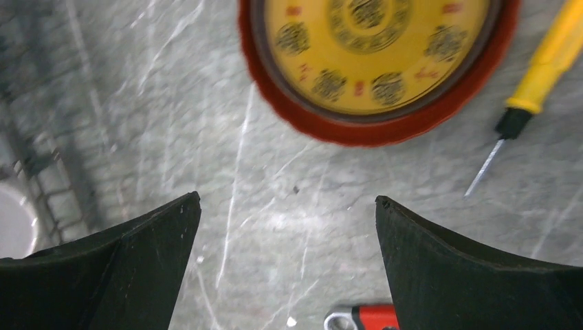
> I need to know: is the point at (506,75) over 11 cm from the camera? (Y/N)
Y
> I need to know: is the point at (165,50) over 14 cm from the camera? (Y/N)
Y
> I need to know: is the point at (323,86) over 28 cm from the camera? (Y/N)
N
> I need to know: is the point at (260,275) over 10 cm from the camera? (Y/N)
Y
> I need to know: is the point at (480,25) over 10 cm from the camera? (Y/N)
Y
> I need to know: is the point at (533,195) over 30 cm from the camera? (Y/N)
N
